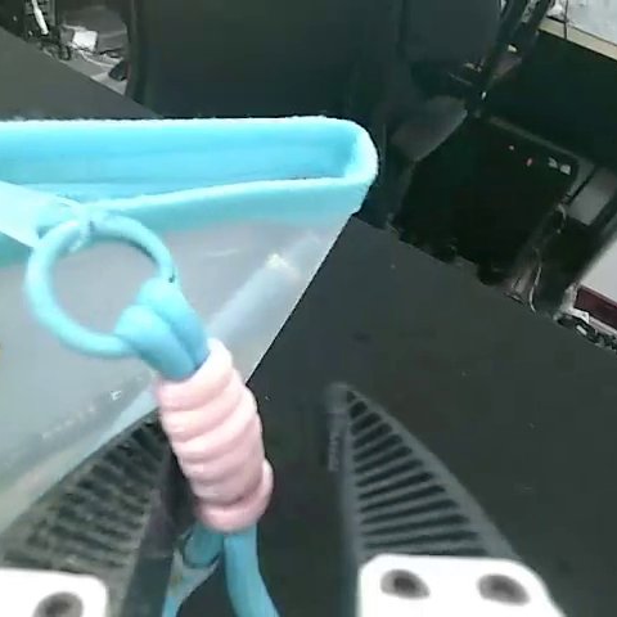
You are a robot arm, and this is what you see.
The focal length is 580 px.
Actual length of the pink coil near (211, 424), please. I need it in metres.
0.030m.
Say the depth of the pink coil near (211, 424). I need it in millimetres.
The pink coil near (211, 424) sits about 101mm away.
